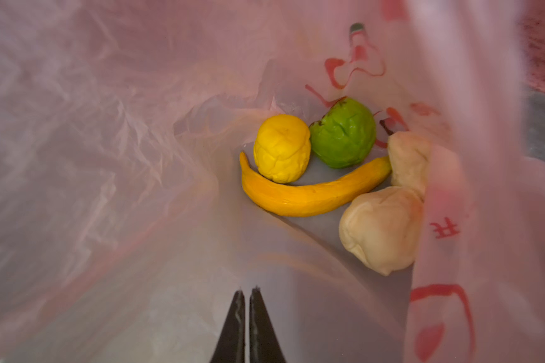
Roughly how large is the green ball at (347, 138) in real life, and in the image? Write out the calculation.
True size: about 6.3 cm
Opposite edges: (326, 113), (364, 158)
Apparent size = sqrt((364 - 326)^2 + (158 - 113)^2) = 59 px
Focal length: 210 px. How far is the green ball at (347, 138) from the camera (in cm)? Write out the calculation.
Distance from the camera = focal length * true size / apparent size = 210 * 6.3 / 59 = 22.4 cm
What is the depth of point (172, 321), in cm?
20.9
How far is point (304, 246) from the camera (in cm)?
23.1
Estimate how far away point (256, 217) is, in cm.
25.0
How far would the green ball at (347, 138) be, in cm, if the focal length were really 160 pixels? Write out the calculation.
Distance from the camera = focal length * true size / apparent size = 160 * 6.3 / 59 = 17.1 cm
